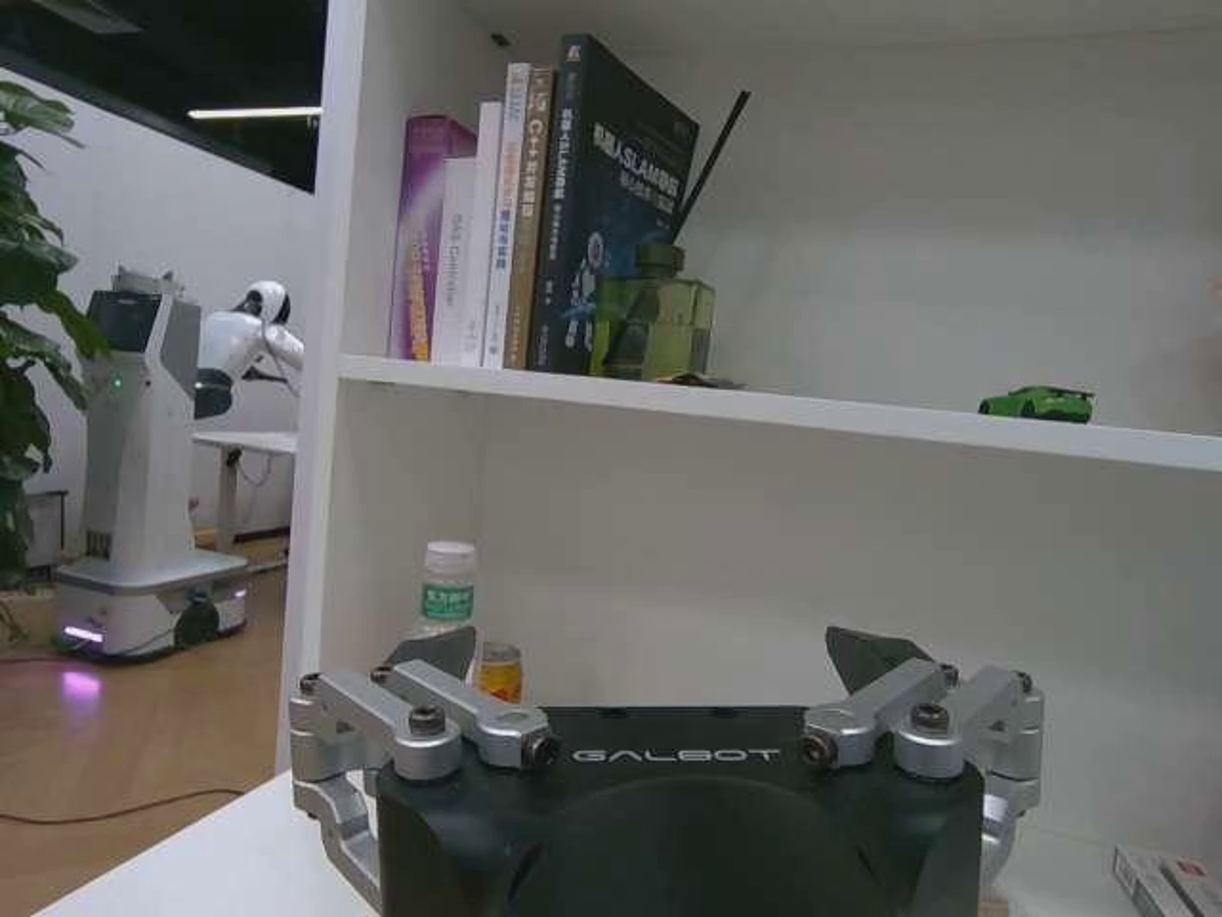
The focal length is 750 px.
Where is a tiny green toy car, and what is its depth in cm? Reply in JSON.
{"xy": [1045, 402], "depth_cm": 46.9}
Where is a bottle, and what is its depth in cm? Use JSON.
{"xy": [652, 316], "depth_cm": 61.8}
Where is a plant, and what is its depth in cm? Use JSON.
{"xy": [31, 256], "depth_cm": 190.1}
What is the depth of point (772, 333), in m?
0.71
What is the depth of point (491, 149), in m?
0.59
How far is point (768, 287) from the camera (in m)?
0.71
